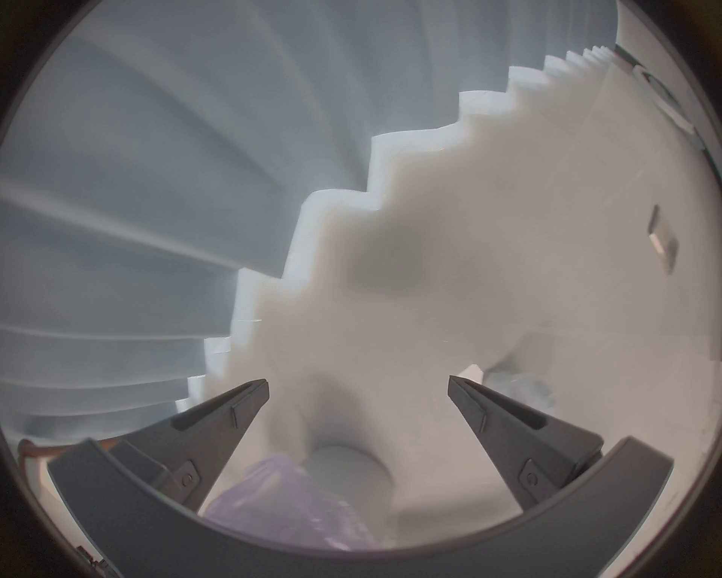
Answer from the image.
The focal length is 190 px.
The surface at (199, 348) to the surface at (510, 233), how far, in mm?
716mm
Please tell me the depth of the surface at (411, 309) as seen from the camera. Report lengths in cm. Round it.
29cm
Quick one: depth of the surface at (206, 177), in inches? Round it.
7in
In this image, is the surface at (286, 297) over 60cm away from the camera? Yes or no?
No
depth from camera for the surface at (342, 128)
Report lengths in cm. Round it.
20cm
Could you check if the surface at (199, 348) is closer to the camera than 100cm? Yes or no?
Yes
